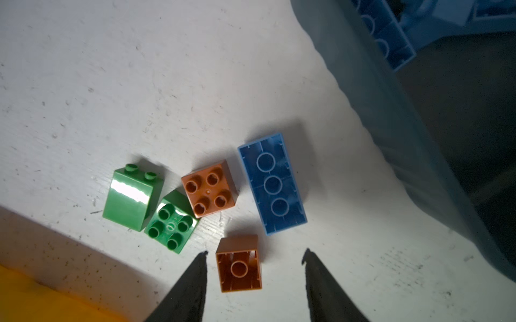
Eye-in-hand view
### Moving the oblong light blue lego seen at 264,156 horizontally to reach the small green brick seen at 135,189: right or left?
left

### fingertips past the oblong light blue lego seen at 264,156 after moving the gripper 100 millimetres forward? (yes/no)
yes

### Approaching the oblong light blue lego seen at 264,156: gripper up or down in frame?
up

